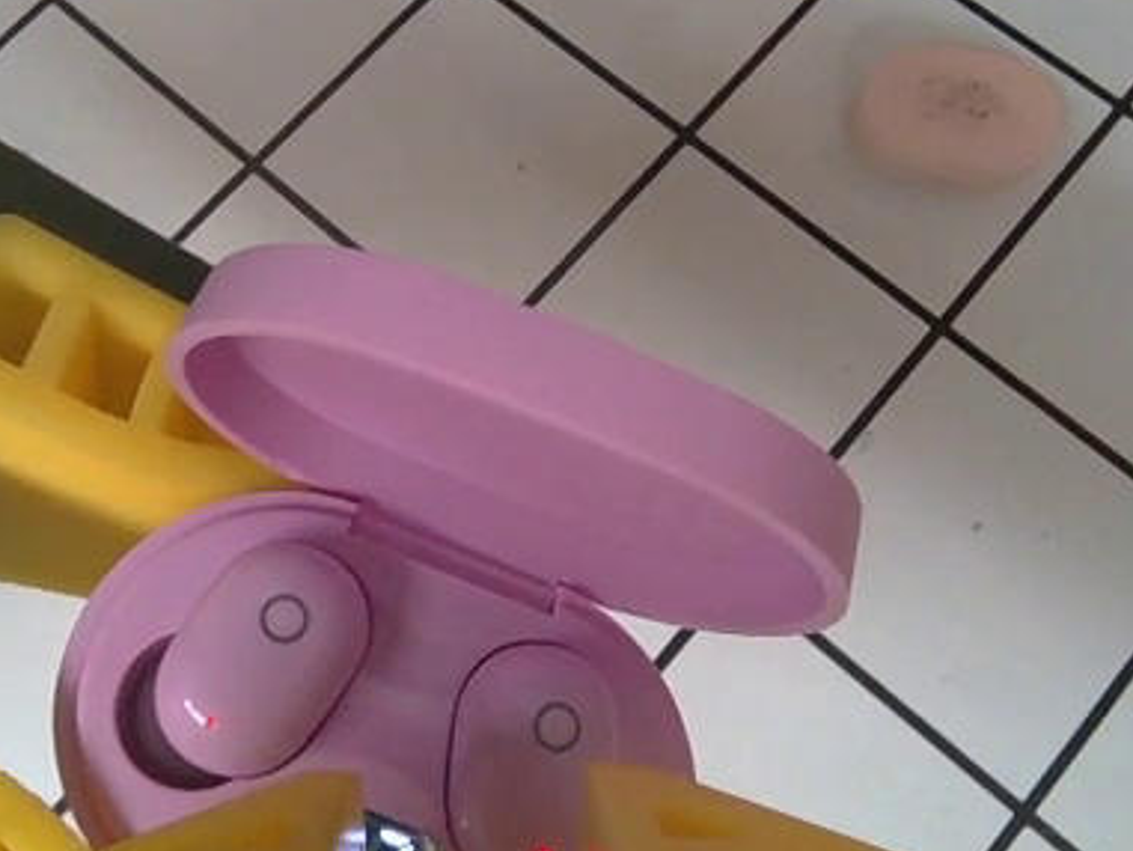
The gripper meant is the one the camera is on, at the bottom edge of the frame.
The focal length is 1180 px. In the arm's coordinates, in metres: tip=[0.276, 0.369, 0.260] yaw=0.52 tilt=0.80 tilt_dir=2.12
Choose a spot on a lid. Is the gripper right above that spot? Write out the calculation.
Lid: at (435, 370)
Spot straight below the gripper: (474, 827)
Error right in the picture: about -0.001 m
Error up in the picture: about 0.031 m
Picture right, in the arm's axes = (cos(yaw), sin(yaw)) = (cos(0.52), sin(0.52)) = (0.868, 0.497)
Picture up, in the arm's axes = (-sin(yaw), cos(yaw)) = (-0.497, 0.868)
Move = error right * picture right + error up * picture up = -0.001 * (0.868, 0.497) + 0.031 * (-0.497, 0.868) = (-0.016, 0.026) m
Goal = tip + move = (0.276, 0.369) + (-0.016, 0.026) = (0.260, 0.395) m
Length of the move = sqrt((-0.016)^2 + 0.026^2) = 0.031 m
Lined up (within 0.02 m)? 0.031 >= 0.02, so no
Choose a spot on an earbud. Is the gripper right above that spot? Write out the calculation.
Earbud: at (251, 673)
Spot straight below the gripper: (474, 827)
Error right in the picture: about -0.018 m
Error up in the picture: about 0.013 m
Picture right, in the arm's axes = (cos(yaw), sin(yaw)) = (cos(0.52), sin(0.52)) = (0.868, 0.497)
Picture up, in the arm's axes = (-sin(yaw), cos(yaw)) = (-0.497, 0.868)
Move = error right * picture right + error up * picture up = -0.018 * (0.868, 0.497) + 0.013 * (-0.497, 0.868) = (-0.022, 0.002) m
Goal = tip + move = (0.276, 0.369) + (-0.022, 0.002) = (0.254, 0.371) m
Length of the move = sqrt((-0.022)^2 + 0.002^2) = 0.022 m
Lined up (within 0.02 m)? 0.022 >= 0.02, so no
